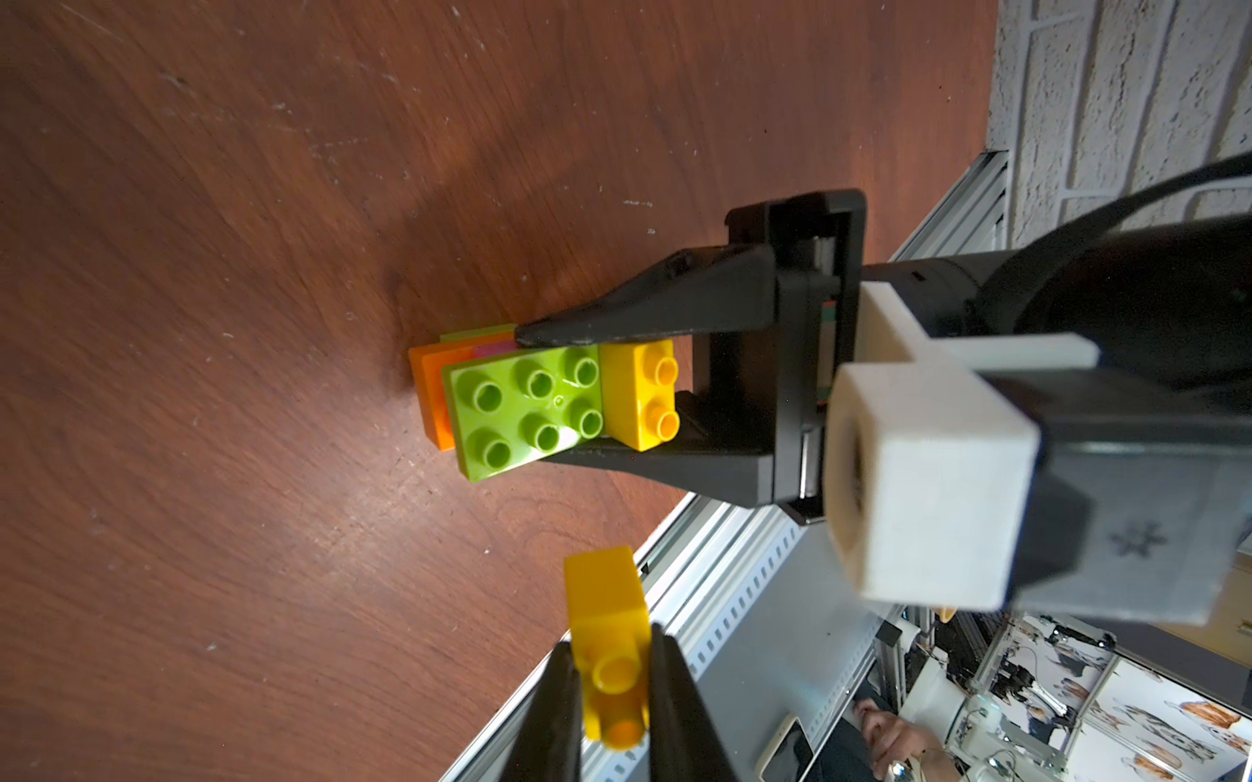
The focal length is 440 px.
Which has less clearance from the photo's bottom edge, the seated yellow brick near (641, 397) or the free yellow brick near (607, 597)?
The free yellow brick.
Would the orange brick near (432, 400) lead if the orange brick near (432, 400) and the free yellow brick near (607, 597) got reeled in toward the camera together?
No.
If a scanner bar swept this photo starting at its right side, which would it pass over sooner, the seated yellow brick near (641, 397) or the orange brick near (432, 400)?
The seated yellow brick.
